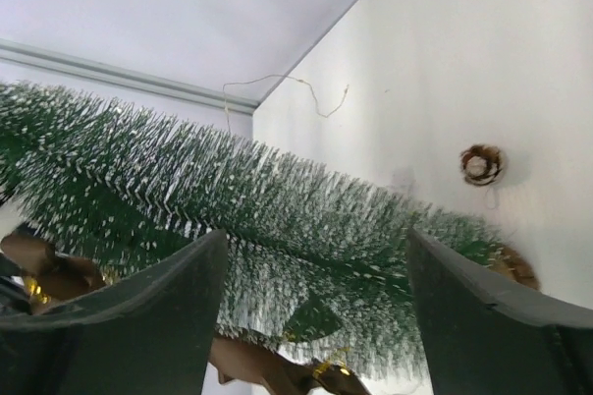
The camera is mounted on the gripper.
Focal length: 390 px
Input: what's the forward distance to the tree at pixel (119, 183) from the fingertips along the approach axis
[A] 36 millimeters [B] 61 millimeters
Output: [A] 36 millimeters
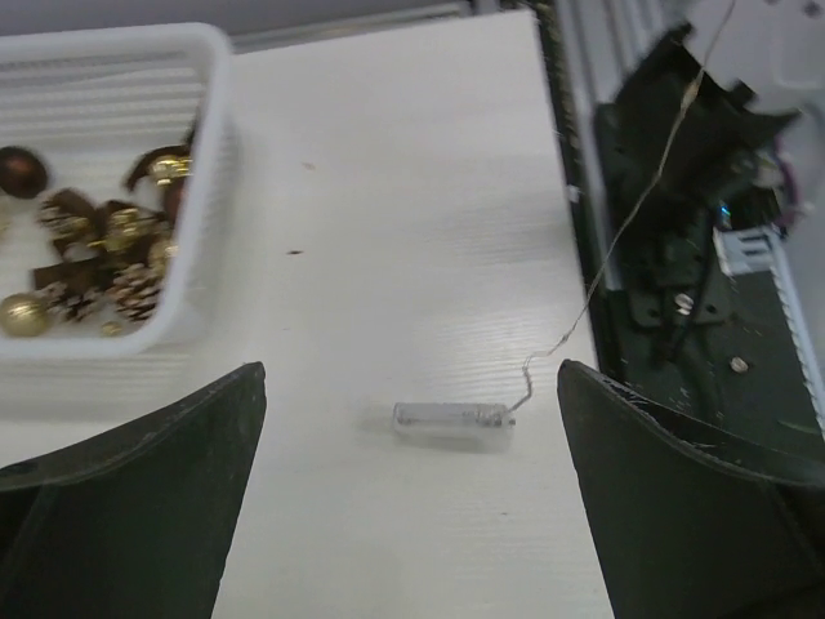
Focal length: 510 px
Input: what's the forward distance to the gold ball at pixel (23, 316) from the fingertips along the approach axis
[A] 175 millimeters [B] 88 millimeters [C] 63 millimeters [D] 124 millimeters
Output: [A] 175 millimeters
